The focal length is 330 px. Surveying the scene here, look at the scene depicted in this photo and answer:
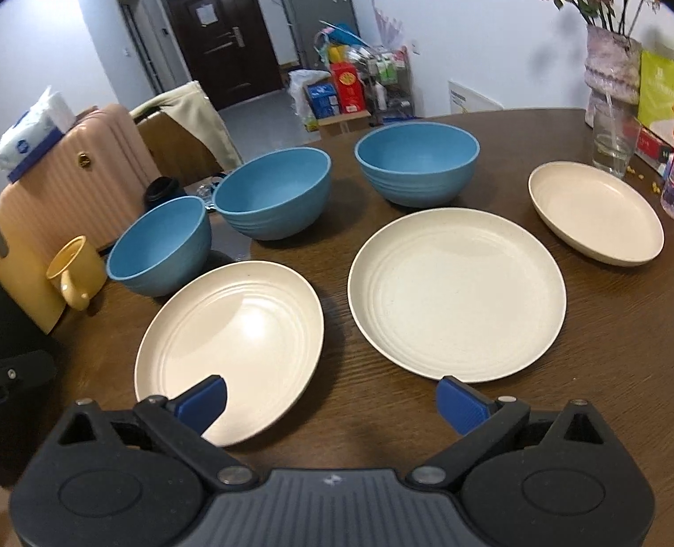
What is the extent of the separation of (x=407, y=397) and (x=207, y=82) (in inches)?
196.62

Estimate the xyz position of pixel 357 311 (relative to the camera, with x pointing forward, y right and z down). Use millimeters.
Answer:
(274, 17, 32)

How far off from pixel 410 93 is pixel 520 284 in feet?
6.499

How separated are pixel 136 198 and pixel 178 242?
15.0cm

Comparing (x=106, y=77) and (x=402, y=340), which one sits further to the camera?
(x=106, y=77)

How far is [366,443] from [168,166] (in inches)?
29.09

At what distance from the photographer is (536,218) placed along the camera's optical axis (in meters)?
0.342

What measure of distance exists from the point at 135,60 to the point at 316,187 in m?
3.377

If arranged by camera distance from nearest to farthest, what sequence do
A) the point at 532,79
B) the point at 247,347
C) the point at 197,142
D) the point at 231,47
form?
the point at 247,347 < the point at 197,142 < the point at 532,79 < the point at 231,47

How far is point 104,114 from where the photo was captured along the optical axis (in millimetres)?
398

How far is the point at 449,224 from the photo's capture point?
1.102 feet

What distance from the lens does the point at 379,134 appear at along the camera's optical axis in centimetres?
41.0

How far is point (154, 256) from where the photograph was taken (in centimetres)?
40.9

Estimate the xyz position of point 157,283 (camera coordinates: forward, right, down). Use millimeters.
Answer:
(325, -198, 8)

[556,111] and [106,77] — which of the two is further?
[106,77]

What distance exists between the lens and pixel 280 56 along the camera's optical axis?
3.826 meters

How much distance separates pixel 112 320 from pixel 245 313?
228mm

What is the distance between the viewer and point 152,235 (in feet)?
1.342

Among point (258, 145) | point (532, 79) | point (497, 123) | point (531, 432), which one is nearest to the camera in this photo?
point (531, 432)

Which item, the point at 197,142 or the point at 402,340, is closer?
the point at 402,340

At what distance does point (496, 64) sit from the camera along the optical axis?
909 mm

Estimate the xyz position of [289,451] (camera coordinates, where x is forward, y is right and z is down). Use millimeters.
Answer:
(224, -36, 136)

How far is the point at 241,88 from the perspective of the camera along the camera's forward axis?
13.252ft
